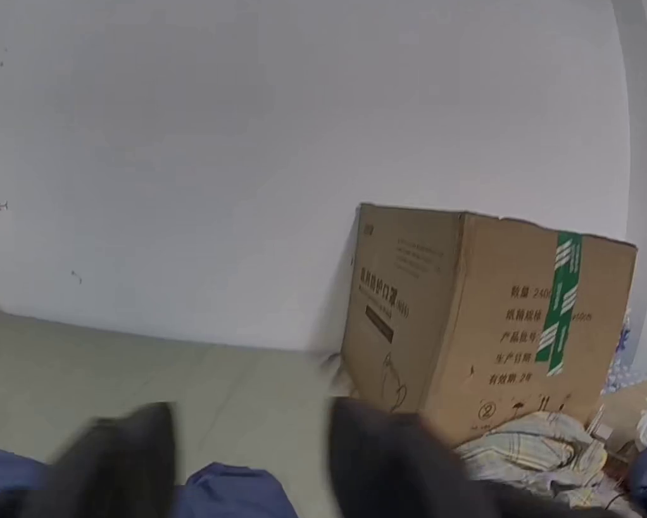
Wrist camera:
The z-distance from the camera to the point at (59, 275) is 100cm.
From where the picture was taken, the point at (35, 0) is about 79cm away.
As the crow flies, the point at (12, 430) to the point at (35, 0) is 143cm.
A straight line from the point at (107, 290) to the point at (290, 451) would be 81cm long.
